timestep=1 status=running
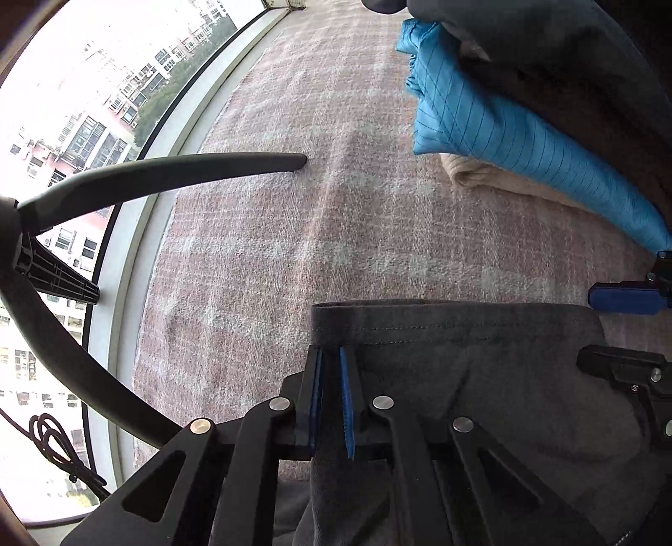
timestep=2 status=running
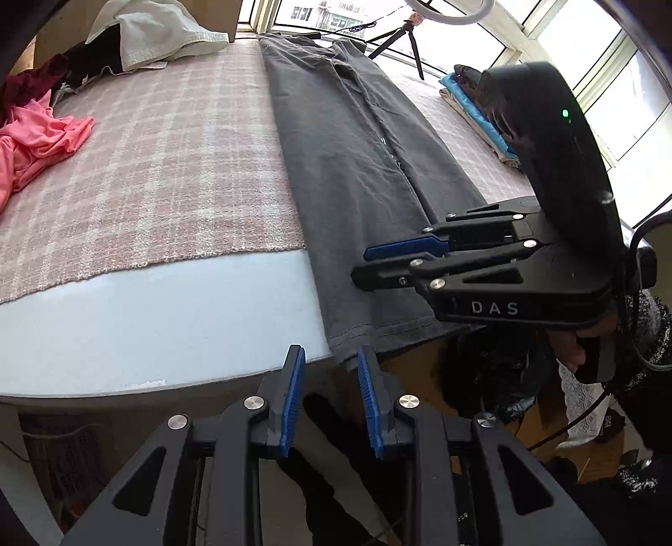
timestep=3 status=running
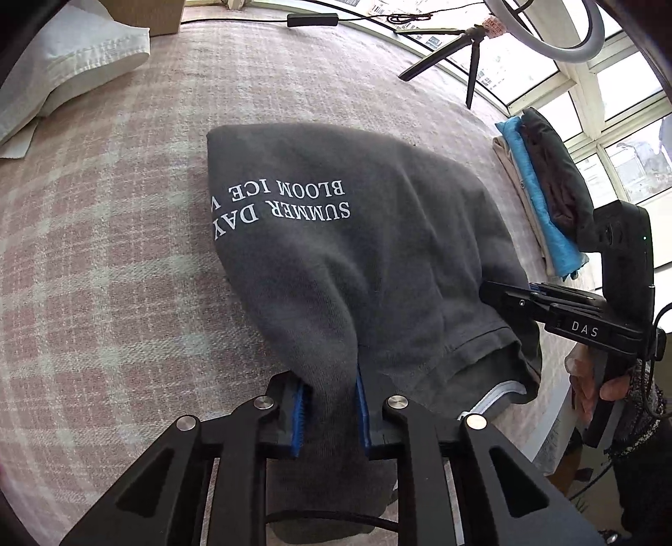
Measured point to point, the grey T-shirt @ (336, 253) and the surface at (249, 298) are 0.046 m apart.
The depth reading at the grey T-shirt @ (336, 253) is 0.119 m.
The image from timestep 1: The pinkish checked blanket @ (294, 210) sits 0.200 m from the camera.
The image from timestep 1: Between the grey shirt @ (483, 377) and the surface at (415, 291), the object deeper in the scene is the surface at (415, 291).
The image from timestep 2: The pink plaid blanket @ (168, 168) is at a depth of 0.158 m.
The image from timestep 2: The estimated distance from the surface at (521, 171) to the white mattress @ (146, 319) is 0.648 m.
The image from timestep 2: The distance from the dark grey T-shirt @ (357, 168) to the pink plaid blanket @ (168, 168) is 0.157 m.
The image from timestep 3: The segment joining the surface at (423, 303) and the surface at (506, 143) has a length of 0.403 m.
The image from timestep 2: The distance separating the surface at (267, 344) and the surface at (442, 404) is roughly 0.619 m.
